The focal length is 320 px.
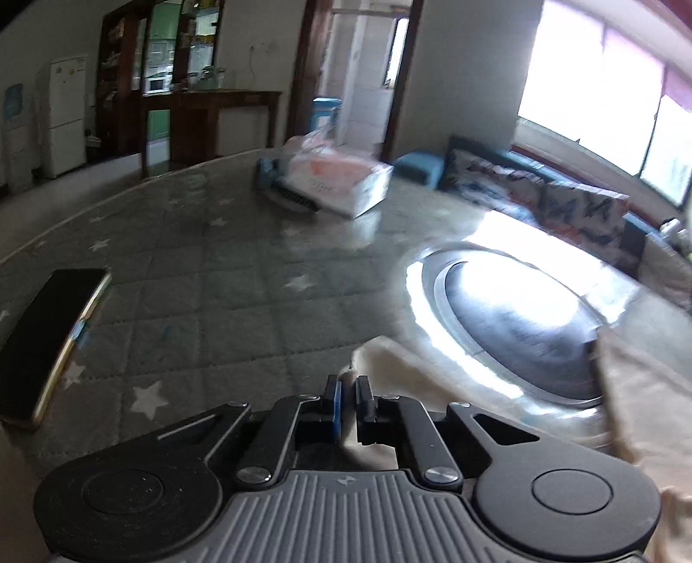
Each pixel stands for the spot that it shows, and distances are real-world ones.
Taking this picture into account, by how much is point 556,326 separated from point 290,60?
250.1 centimetres

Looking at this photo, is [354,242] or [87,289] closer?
[87,289]

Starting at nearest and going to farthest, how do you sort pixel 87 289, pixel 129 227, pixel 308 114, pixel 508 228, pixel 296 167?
1. pixel 87 289
2. pixel 129 227
3. pixel 296 167
4. pixel 508 228
5. pixel 308 114

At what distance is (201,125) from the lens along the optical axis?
2270mm

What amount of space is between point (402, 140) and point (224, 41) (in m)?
1.77

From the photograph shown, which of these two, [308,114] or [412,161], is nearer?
[412,161]

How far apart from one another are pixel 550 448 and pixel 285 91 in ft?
8.57

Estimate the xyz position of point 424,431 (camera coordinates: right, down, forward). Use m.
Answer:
(0.022, 0.036, 0.084)

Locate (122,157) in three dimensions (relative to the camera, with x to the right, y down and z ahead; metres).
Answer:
(-2.620, -1.708, 2.743)

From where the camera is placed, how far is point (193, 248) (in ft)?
1.00

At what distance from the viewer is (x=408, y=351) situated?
9.58 inches

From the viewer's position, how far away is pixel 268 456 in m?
0.07

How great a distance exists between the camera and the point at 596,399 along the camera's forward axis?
23.0cm

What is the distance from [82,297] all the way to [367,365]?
0.793 feet

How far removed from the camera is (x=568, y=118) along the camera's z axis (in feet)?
6.32

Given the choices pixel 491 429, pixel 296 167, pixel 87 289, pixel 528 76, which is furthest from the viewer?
pixel 528 76

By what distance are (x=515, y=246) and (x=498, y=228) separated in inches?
2.42

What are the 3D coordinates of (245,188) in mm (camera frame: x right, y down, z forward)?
(-159, -180, 456)

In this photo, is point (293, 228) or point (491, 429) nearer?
point (491, 429)

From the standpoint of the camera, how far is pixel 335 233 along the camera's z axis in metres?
0.38

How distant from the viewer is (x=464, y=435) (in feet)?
0.28

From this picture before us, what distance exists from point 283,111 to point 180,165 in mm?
1233

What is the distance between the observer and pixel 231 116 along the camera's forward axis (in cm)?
208.7
